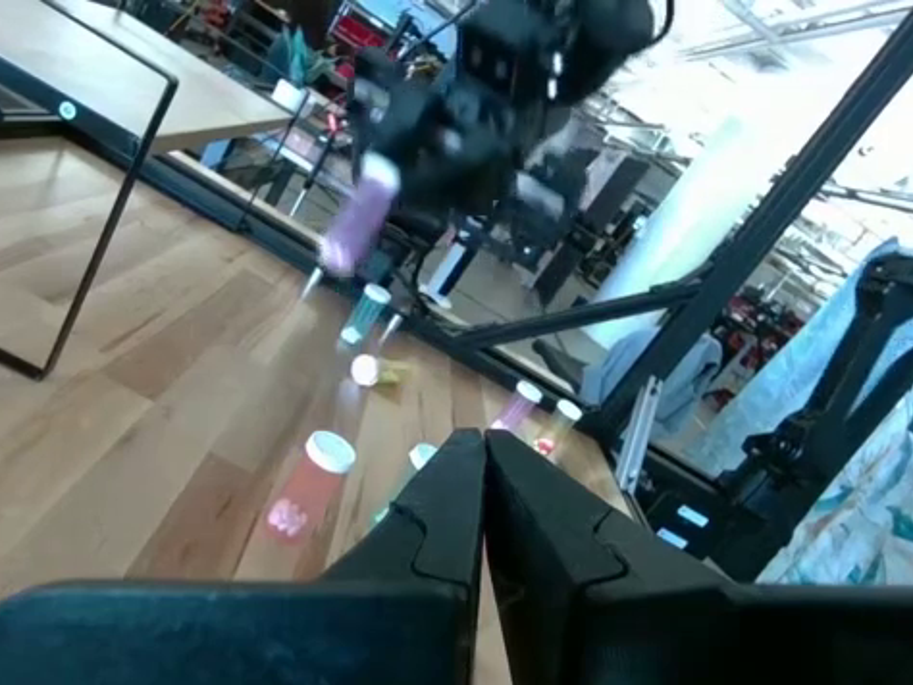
right shift needed to reach the white cap at pixel 330,451?
[1] Yes
[2] No
Answer: 2
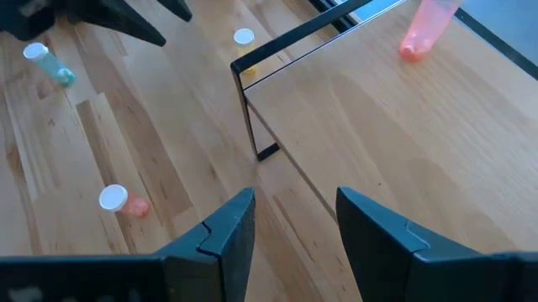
right shift needed to reach the white cap at pixel 113,197?
[1] No
[2] Yes
Answer: 1
